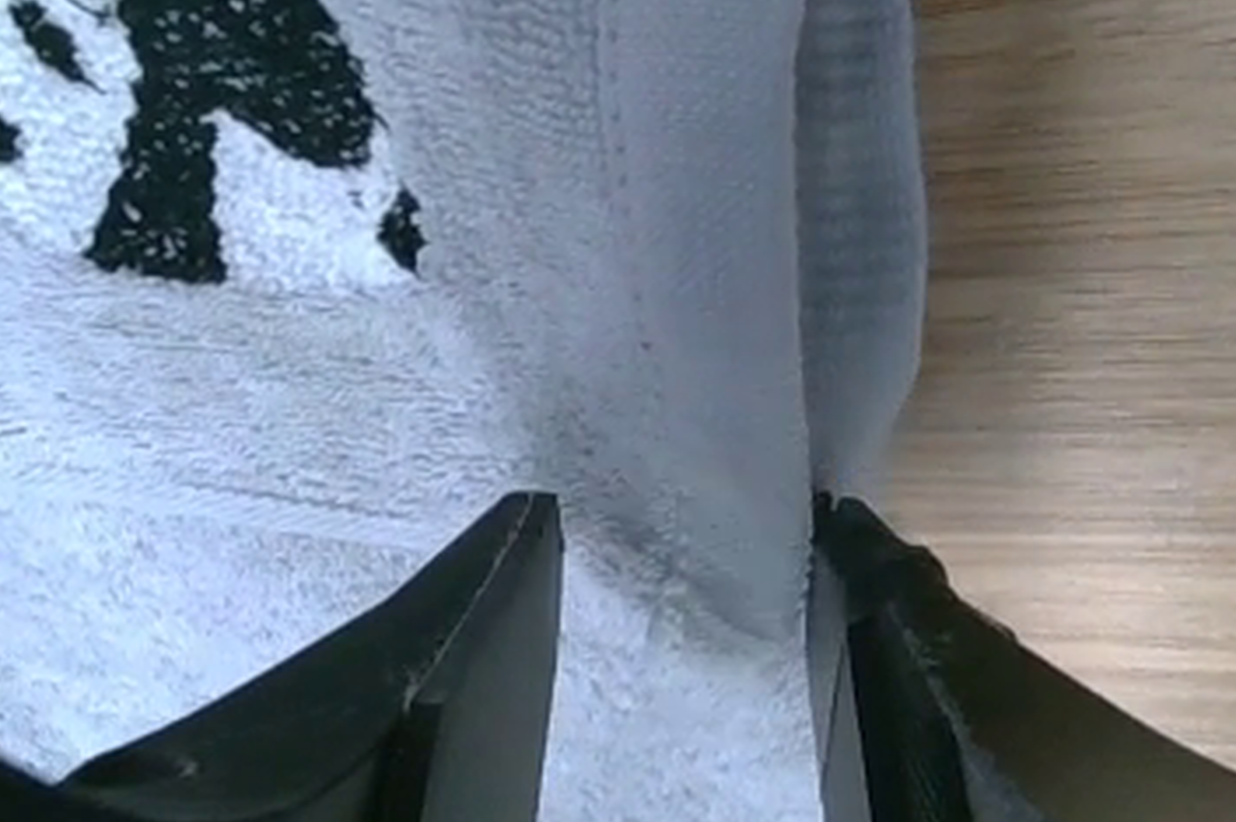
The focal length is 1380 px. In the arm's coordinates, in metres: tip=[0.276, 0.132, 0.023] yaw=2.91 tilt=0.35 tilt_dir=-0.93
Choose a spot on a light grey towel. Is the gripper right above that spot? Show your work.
Light grey towel: pixel (110, 236)
Where the gripper would land: (677, 519)
Error right in the picture ≈ -0.062 m
Error up in the picture ≈ 0.025 m
Picture right, in the arm's axes = (cos(yaw), sin(yaw)) = (cos(2.91), sin(2.91)) = (-0.973, 0.230)
Picture up, in the arm's axes = (-sin(yaw), cos(yaw)) = (-0.230, -0.973)
Move = error right × picture right + error up × picture up = -0.062 × (-0.973, 0.230) + 0.025 × (-0.230, -0.973) = (0.055, -0.039) m
New position = tip + move = (0.276, 0.132) + (0.055, -0.039) = (0.331, 0.093) m
Length of the move = √(0.055² + (-0.039)²) = 0.067 m
Lined up (within 0.02 m)? 0.067 ≥ 0.02, so no
